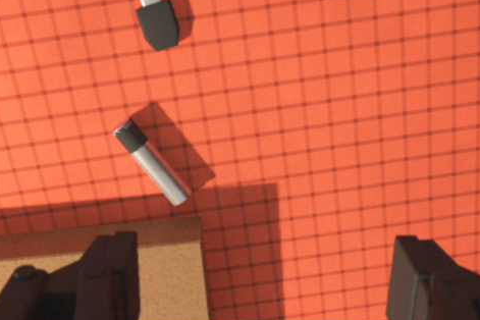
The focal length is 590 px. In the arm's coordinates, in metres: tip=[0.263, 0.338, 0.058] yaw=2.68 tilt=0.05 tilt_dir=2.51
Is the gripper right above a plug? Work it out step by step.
Plug: at (157, 19)
Going straight down, the gripper lands at: (236, 127)
Offset right in the image: about -0.034 m
Offset up in the image: about 0.048 m
Image right, in the arm's axes = (cos(yaw), sin(yaw)) = (cos(2.68), sin(2.68)) = (-0.895, 0.445)
Image up, in the arm's axes = (-sin(yaw), cos(yaw)) = (-0.445, -0.895)
Move = offset right * image right + offset up * image up = -0.034 * (-0.895, 0.445) + 0.048 * (-0.445, -0.895) = (0.009, -0.058) m
New position = tip + move = (0.263, 0.338) + (0.009, -0.058) = (0.272, 0.280) m
Length of the move = sqrt(0.009^2 + (-0.058)^2) = 0.059 m
Lined up (within 0.02 m)? 0.059 >= 0.02, so no
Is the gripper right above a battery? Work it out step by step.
Battery: at (151, 161)
Going straight down, the gripper lands at: (236, 127)
Offset right in the image: about -0.038 m
Offset up in the image: about -0.012 m
Image right, in the arm's axes = (cos(yaw), sin(yaw)) = (cos(2.68), sin(2.68)) = (-0.895, 0.445)
Image up, in the arm's axes = (-sin(yaw), cos(yaw)) = (-0.445, -0.895)
Move = offset right * image right + offset up * image up = -0.038 * (-0.895, 0.445) + (-0.012) * (-0.445, -0.895) = (0.039, -0.006) m
New position = tip + move = (0.263, 0.338) + (0.039, -0.006) = (0.302, 0.332) m
Length of the move = sqrt(0.039^2 + (-0.006)^2) = 0.039 m
Lined up (within 0.02 m)? 0.039 >= 0.02, so no
